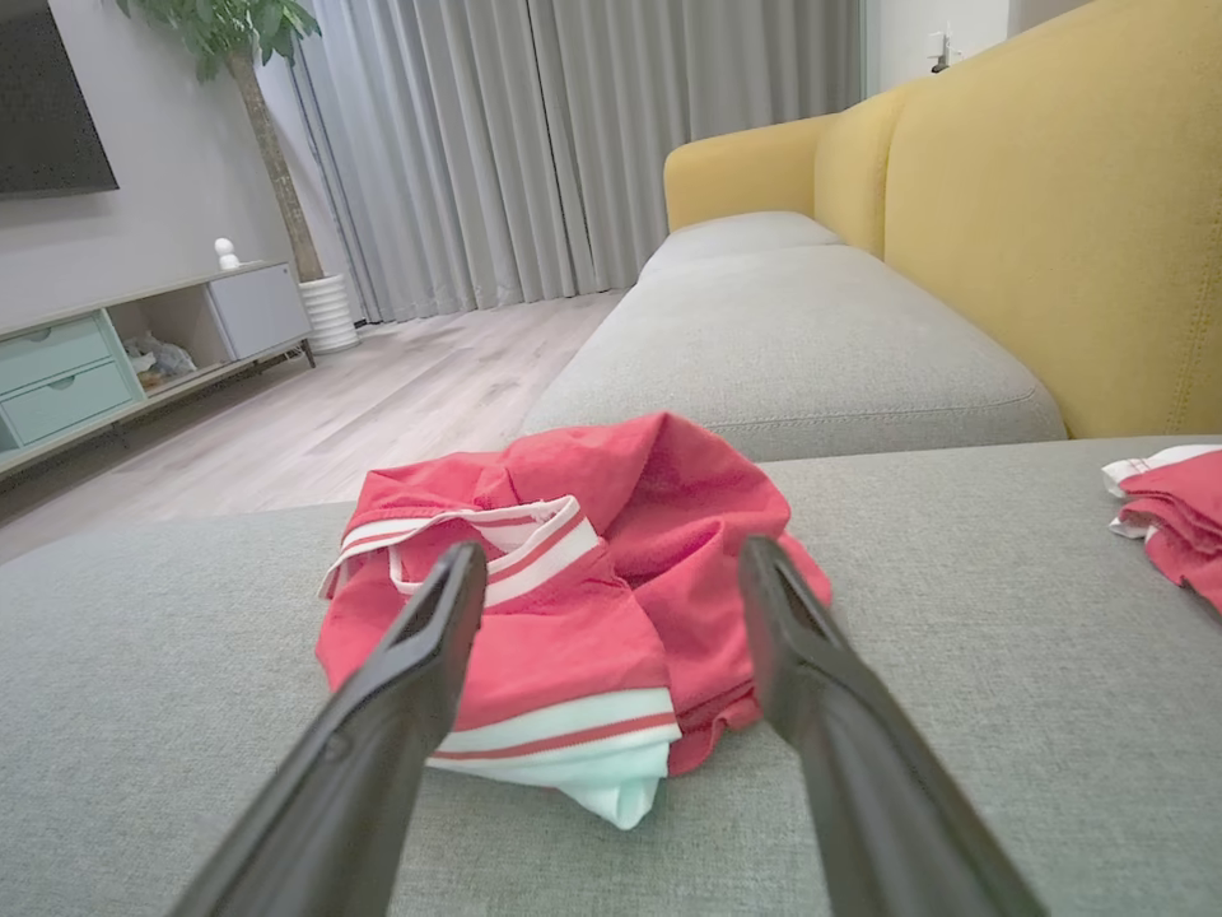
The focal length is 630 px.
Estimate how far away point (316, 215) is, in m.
3.604
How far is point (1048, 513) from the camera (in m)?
0.316
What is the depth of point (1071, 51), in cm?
60.9
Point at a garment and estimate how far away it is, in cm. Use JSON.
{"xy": [565, 600], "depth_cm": 21.8}
